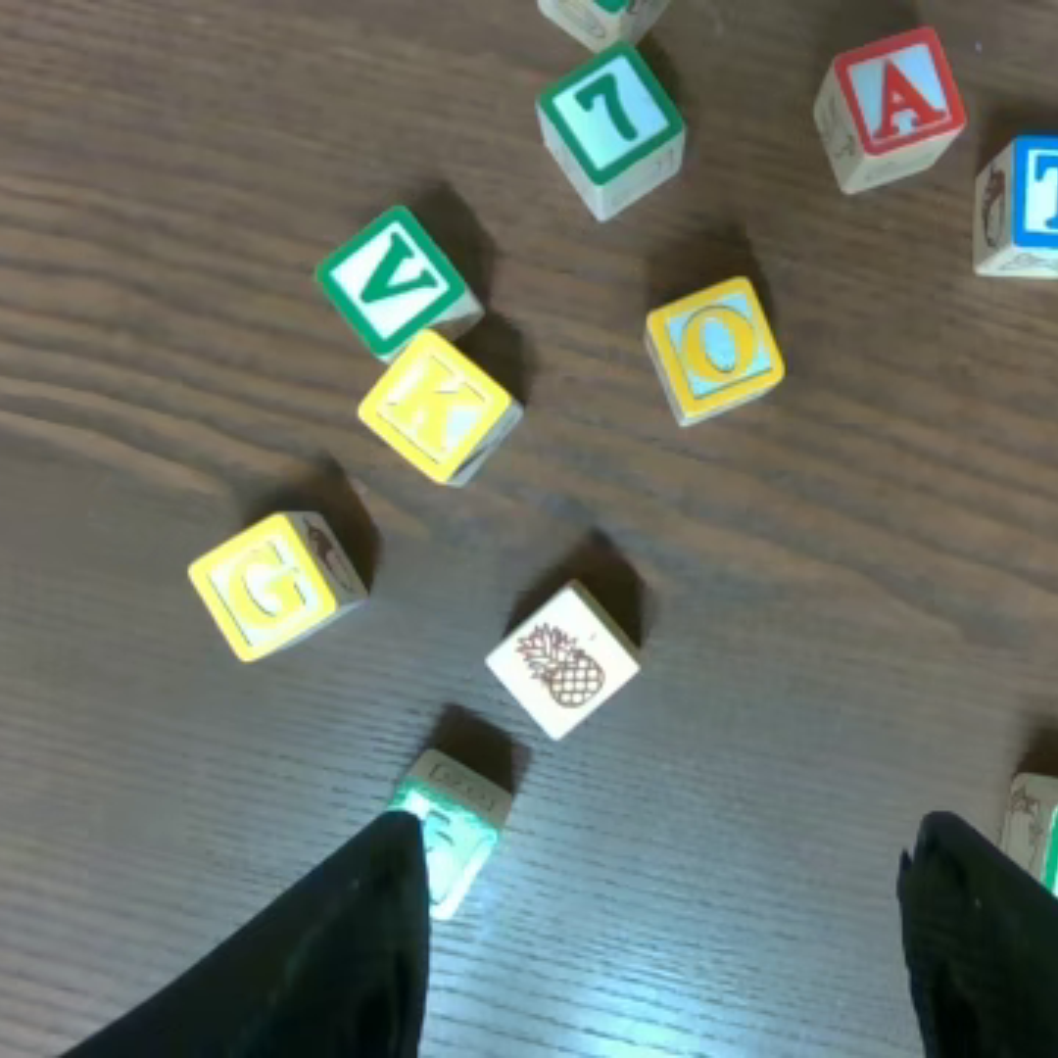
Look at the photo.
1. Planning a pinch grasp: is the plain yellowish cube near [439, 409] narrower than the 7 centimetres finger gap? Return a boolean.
true
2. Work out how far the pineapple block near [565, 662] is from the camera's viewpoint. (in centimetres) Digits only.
25.2
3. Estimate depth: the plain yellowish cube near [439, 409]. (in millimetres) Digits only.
250
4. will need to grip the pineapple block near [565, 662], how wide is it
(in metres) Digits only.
0.033
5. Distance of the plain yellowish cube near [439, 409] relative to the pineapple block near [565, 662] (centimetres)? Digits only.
7.4
